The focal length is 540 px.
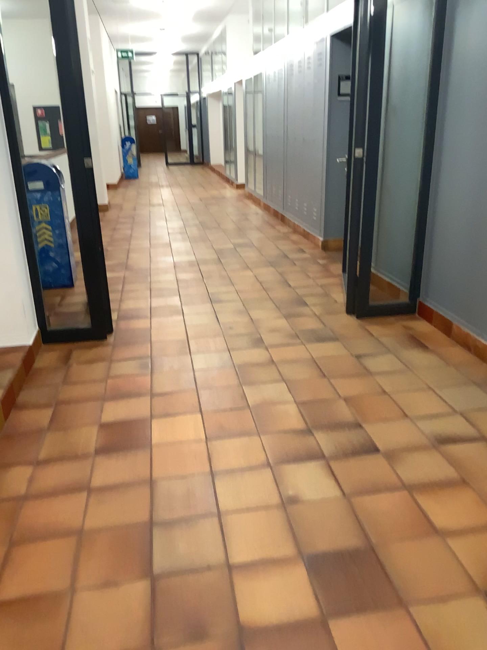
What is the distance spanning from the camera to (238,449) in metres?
2.43

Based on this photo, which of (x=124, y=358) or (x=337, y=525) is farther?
(x=124, y=358)

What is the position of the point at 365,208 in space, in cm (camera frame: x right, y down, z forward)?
(83, -74, 363)

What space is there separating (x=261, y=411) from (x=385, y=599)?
1.22m

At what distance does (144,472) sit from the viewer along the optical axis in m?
2.28

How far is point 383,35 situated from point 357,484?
2.70 m

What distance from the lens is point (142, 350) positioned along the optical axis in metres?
3.52

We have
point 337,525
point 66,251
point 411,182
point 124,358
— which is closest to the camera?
point 337,525

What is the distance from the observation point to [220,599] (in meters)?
1.66

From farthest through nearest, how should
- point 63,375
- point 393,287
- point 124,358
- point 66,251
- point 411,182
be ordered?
point 66,251, point 393,287, point 411,182, point 124,358, point 63,375

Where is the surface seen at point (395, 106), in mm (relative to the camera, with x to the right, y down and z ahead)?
(1072, -1477, 3775)

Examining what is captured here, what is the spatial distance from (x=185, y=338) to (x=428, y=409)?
5.55 ft

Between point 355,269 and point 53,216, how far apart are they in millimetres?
2449

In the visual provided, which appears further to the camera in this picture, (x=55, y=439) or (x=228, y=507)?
(x=55, y=439)

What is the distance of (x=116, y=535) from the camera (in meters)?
1.93

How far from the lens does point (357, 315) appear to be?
390 cm

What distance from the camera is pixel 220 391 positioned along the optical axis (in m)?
2.96

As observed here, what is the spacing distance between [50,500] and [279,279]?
321 centimetres

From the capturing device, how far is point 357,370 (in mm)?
3174

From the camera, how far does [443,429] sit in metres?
2.54

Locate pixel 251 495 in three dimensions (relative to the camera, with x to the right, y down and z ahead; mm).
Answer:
(34, 699, 2129)

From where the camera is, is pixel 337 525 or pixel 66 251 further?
pixel 66 251

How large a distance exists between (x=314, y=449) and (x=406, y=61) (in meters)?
2.74
